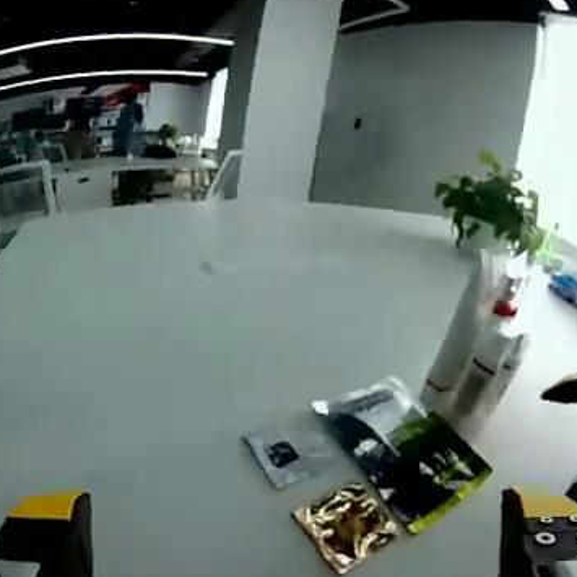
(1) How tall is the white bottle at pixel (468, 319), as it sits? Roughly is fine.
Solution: 0.17 meters
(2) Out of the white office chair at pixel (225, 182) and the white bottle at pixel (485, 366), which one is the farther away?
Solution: the white office chair
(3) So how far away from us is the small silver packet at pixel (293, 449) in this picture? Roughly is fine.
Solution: 0.29 meters
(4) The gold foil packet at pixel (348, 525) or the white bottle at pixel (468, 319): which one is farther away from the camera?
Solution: the white bottle
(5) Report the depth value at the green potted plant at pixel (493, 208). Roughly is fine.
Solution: 0.88 meters
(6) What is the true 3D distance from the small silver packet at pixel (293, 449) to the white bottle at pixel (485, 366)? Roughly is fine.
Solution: 0.19 meters
